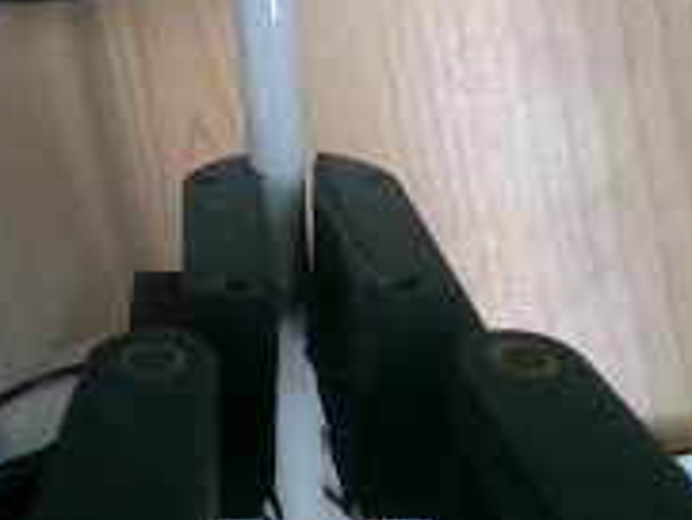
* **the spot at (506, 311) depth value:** 255 mm
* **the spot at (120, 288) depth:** 241 mm
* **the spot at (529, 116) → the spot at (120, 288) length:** 127 mm
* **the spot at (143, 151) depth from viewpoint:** 232 mm
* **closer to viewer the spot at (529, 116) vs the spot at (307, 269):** The spot at (307, 269)
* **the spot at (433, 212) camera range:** 246 mm
